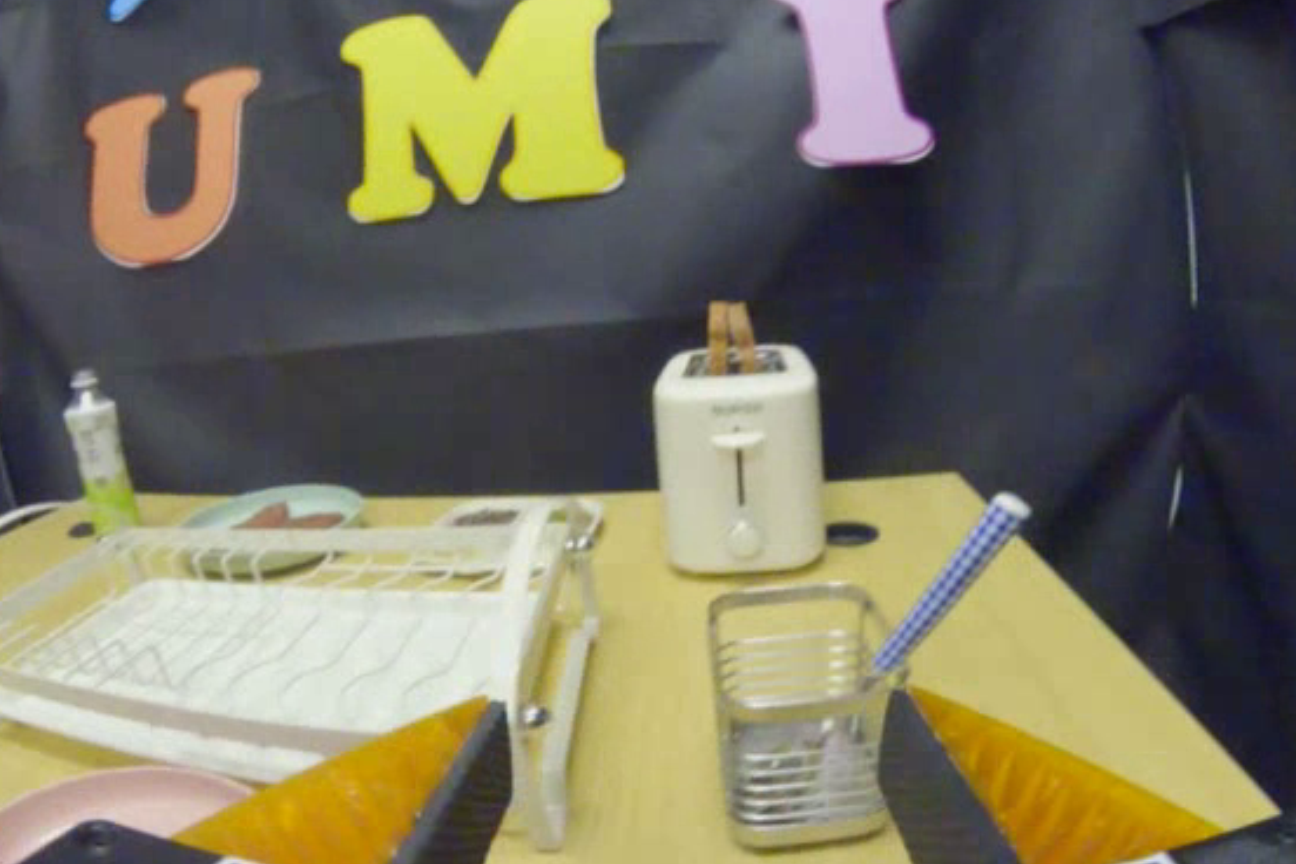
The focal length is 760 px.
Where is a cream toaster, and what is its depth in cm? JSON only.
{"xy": [738, 459], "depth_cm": 54.3}
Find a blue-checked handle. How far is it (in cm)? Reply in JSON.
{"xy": [949, 583], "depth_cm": 23.8}
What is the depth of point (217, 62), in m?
0.773
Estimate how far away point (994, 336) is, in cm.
89.4
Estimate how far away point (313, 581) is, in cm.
57.6
